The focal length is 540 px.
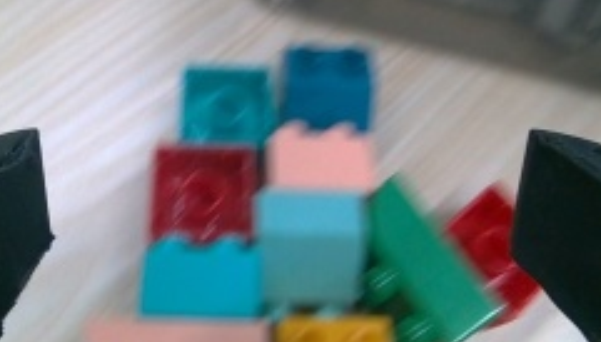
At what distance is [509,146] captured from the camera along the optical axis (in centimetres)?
22.3

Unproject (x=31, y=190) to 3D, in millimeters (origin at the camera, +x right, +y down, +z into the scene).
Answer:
(-45, 3, 85)

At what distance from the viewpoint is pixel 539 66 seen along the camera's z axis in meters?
0.23

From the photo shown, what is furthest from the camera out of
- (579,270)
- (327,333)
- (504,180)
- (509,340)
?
(504,180)

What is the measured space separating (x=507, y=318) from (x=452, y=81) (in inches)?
3.96

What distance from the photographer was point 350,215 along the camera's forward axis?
16.3cm

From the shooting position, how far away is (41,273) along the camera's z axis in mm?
171

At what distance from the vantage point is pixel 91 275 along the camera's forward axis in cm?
17.3

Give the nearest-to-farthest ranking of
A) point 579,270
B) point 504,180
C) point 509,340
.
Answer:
1. point 579,270
2. point 509,340
3. point 504,180

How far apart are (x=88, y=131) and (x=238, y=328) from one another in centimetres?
9.8

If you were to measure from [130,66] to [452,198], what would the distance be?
0.13m

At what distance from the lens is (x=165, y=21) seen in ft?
0.73

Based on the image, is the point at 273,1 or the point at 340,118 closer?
the point at 340,118

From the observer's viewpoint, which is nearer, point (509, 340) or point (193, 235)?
point (193, 235)

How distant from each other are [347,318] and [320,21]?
127 millimetres

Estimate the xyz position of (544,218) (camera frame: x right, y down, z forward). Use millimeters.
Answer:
(39, 7, 93)

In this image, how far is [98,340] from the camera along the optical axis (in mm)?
137

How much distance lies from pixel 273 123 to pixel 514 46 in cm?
12.1

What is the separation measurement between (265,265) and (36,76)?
0.395ft

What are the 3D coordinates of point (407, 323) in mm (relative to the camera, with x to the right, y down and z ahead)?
(29, 42, 159)

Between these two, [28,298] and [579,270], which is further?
[28,298]

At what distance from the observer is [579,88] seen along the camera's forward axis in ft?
0.79

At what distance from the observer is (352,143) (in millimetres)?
175
